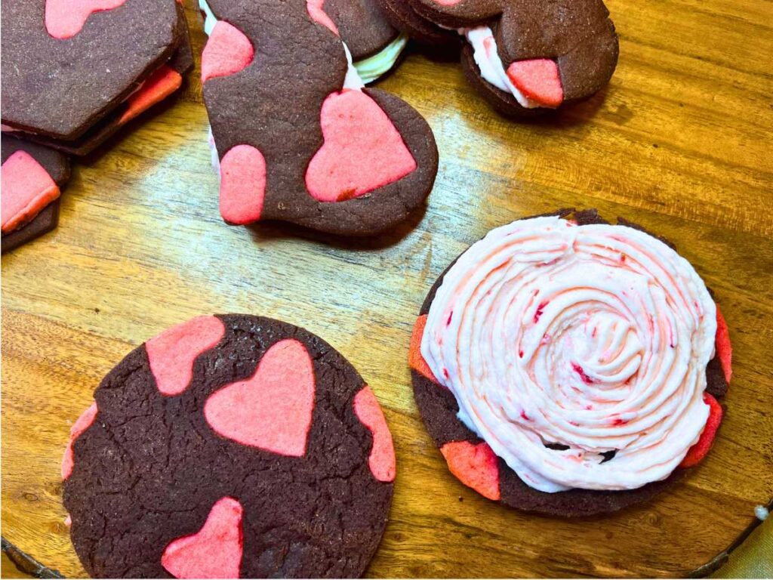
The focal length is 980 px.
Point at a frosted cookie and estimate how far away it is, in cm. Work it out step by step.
Location: (570, 365)
Opposite edges: (410, 359), (730, 371)
Size in pixels = sqrt((730 - 410)^2 + (371 - 359)^2) = 320 px
Physical size ≈ 7.3 cm
Distance = focal length * physical size / size in pixels = 980 * 7.3 / 320 = 22.4 cm
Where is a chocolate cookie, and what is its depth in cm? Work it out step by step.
Location: (495, 467)
Opposite edges: (414, 388), (711, 442)
Size in pixels = sqrt((711 - 414)^2 + (442 - 388)^2) = 302 px
Physical size ≈ 7.0 cm
Distance = focal length * physical size / size in pixels = 980 * 7.0 / 302 = 22.7 cm
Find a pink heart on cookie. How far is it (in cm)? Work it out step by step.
Location: (269, 402)
Opposite edges: (233, 439), (311, 359)
Size in pixels = sqrt((311 - 233)^2 + (439 - 359)^2) = 112 px
Physical size ≈ 2.6 cm
Distance = focal length * physical size / size in pixels = 980 * 2.6 / 112 = 22.8 cm
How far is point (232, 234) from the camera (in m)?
0.245
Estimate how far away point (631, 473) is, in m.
0.222
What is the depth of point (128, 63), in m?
0.239
